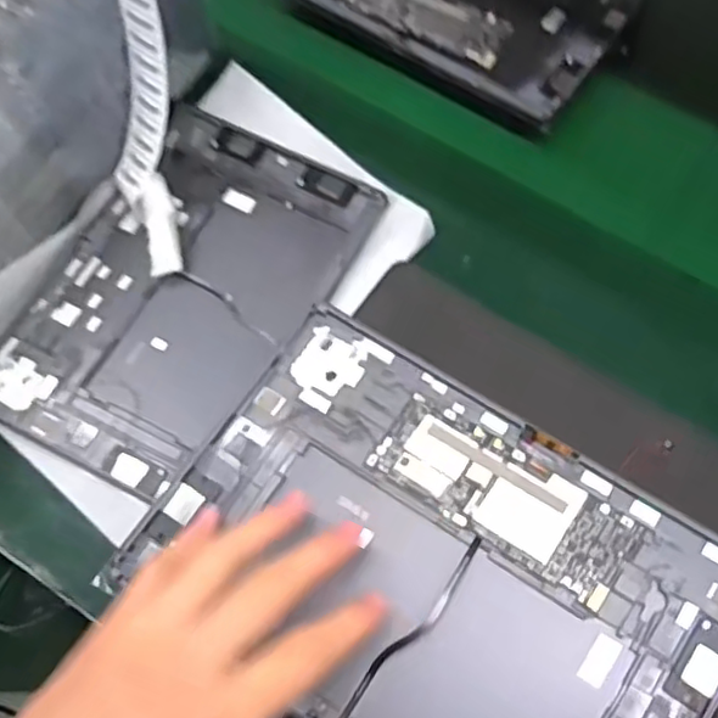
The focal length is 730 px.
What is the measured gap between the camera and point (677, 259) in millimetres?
506

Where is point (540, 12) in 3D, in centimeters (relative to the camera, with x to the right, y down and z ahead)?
(13.6, -24.8, 57.5)

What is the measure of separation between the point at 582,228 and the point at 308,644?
0.370 meters

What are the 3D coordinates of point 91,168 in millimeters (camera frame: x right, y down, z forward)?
(-169, -117, 508)

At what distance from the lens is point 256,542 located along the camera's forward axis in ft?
0.971

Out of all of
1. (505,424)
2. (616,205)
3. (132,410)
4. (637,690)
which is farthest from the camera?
(616,205)

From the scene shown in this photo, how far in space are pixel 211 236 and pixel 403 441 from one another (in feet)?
0.798

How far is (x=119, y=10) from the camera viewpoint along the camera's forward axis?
1.543ft

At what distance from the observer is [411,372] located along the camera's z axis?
363 mm

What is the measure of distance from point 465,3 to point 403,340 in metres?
0.319

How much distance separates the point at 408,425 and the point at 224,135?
295 millimetres

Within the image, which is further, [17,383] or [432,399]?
[17,383]

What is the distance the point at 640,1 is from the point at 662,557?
448 mm

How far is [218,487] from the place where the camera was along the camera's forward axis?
13.67 inches

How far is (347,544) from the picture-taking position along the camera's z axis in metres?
0.305

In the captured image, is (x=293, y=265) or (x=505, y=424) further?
(x=293, y=265)

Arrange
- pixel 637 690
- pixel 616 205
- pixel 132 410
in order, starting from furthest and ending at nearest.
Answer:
1. pixel 616 205
2. pixel 132 410
3. pixel 637 690

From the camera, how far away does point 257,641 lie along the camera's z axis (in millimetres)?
260

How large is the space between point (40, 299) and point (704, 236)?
0.442 metres

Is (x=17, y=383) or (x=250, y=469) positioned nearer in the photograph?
(x=250, y=469)

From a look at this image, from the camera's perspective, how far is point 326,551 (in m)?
0.298

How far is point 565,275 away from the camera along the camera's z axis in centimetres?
52.9

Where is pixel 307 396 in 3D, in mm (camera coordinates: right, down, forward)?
(-24, 20, 362)
